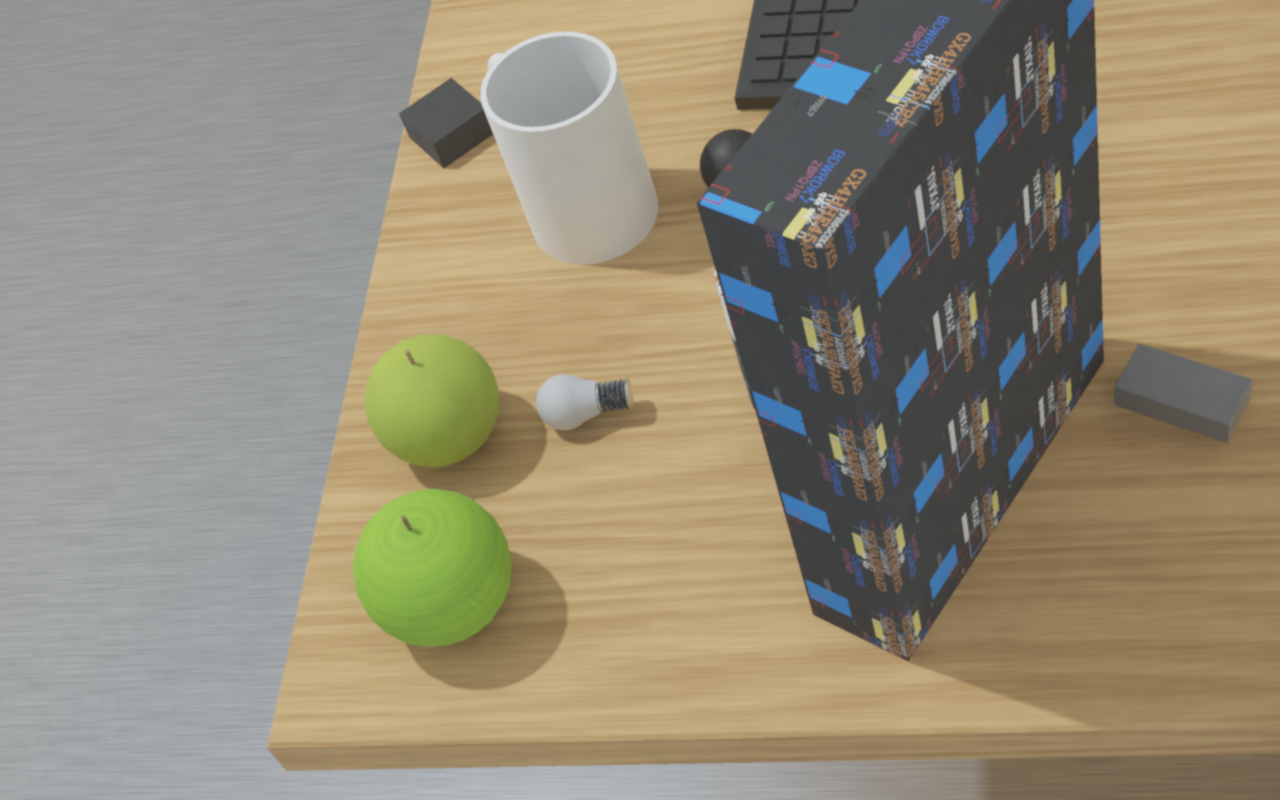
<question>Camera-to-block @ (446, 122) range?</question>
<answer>43 inches</answer>
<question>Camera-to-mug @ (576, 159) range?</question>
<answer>38 inches</answer>
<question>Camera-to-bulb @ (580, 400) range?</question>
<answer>37 inches</answer>
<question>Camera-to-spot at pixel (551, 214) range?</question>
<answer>39 inches</answer>
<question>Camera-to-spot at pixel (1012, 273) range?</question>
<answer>30 inches</answer>
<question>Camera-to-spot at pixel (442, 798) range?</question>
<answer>67 inches</answer>
